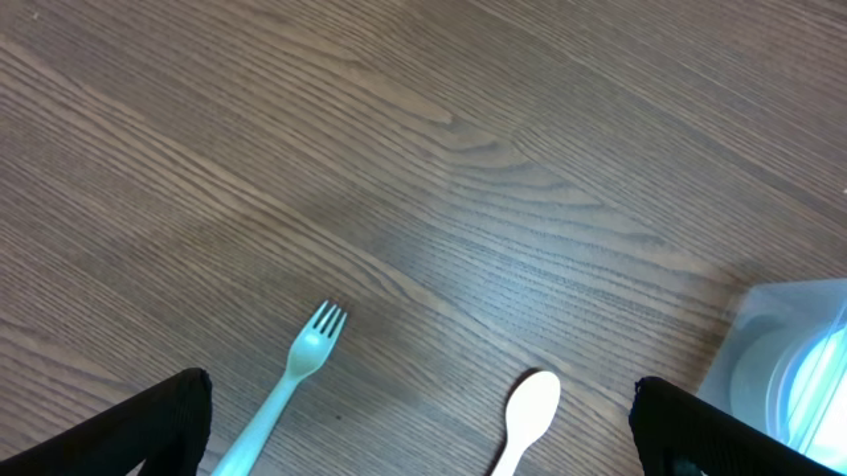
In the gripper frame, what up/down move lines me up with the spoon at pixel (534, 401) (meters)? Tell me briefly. Go 0.166 m down.
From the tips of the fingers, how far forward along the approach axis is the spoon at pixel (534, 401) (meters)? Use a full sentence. The approach depth from the fingertips to the spoon at pixel (534, 401) is about 0.153 m.
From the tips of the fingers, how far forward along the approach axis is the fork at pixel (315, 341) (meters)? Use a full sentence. The approach depth from the fingertips to the fork at pixel (315, 341) is about 0.165 m.
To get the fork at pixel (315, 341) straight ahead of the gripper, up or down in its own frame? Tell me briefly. You'd move down.
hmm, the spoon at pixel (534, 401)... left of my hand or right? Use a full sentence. With the gripper as reference, the spoon at pixel (534, 401) sits to the right.
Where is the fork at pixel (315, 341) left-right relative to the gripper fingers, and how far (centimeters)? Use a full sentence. The sideways correction needed to align the end effector with the fork at pixel (315, 341) is 7.5 cm left.
